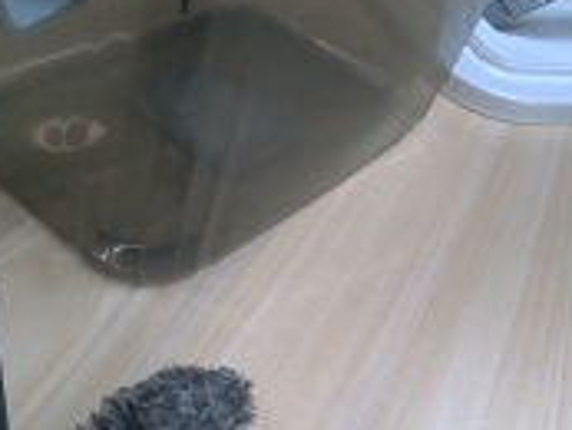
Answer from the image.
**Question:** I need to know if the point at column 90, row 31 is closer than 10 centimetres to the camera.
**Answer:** no

